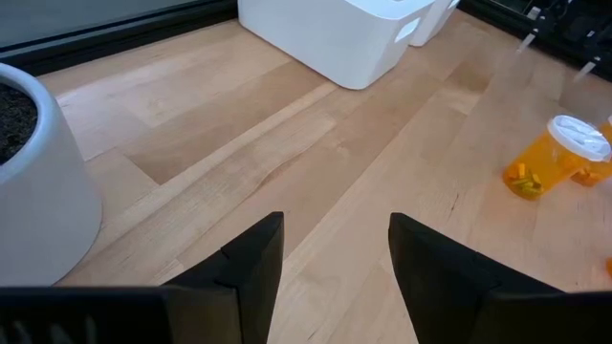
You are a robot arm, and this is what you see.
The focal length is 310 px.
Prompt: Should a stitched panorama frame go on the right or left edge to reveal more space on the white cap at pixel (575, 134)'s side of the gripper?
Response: right

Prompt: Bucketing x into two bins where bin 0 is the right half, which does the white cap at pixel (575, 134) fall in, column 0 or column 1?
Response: column 0

